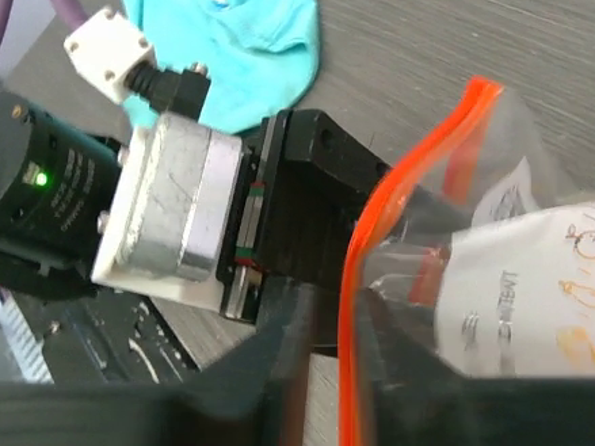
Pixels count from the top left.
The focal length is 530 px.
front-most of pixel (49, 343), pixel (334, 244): pixel (334, 244)
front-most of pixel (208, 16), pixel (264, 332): pixel (264, 332)
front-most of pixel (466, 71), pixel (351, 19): pixel (466, 71)
